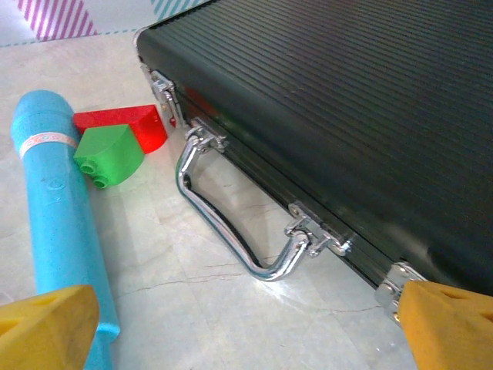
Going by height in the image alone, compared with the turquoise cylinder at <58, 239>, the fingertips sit lower.
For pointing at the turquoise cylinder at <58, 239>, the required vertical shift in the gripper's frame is down.
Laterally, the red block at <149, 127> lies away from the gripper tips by 71 mm left.
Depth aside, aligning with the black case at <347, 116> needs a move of 46 mm right and 40 mm up.
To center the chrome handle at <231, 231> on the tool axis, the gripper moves 8 mm left and 26 mm down.
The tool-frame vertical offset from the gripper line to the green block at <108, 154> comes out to 3 mm up.
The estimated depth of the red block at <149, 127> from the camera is 220 mm.
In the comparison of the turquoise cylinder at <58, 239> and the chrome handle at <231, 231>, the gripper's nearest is the chrome handle.
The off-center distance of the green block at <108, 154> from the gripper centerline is 91 mm left.
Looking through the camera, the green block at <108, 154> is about 200 mm away.
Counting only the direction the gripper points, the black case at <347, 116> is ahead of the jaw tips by 71 mm.
